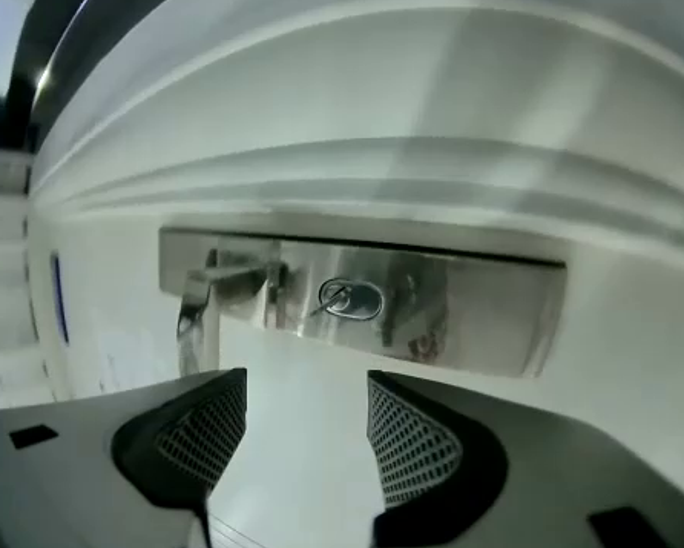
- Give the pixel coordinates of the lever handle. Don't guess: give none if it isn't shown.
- column 213, row 292
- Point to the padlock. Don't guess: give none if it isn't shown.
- none
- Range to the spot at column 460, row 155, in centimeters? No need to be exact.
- approx. 9 centimeters
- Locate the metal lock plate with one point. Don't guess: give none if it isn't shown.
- column 499, row 315
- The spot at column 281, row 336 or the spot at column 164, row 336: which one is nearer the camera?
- the spot at column 281, row 336
